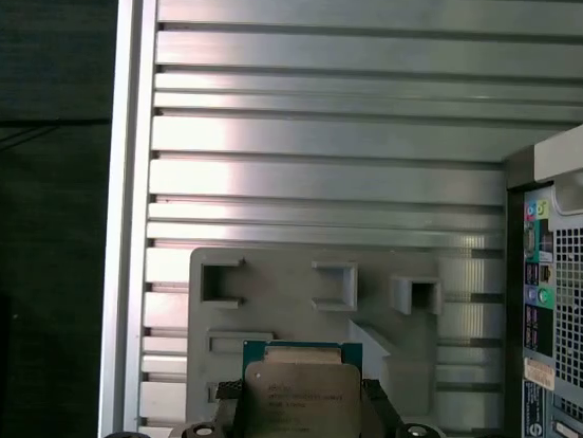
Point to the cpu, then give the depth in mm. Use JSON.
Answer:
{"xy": [300, 415], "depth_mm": 149}

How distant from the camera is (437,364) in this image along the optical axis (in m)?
0.372

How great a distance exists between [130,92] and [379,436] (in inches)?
14.21

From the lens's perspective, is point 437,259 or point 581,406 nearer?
point 581,406

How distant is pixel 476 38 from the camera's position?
0.397 meters

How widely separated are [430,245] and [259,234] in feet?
0.504

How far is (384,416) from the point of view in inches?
4.93

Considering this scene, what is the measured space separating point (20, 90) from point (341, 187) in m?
1.261

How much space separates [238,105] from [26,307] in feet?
3.659

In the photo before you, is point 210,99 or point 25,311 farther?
point 25,311

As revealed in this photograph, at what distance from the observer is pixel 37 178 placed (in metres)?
1.200

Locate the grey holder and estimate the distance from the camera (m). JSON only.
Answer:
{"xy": [308, 293], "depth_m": 0.367}

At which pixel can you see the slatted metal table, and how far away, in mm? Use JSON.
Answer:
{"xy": [331, 134], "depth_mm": 384}

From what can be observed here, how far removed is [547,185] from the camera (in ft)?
1.100

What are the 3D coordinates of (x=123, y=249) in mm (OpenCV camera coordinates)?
(-152, 27, 371)

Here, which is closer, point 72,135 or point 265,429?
point 265,429

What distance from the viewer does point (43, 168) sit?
1.203 metres

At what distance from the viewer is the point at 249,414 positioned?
0.489ft

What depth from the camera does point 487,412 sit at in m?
0.369

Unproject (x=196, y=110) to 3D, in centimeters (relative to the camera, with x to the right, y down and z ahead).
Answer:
(-8.7, -9.9, 38.5)
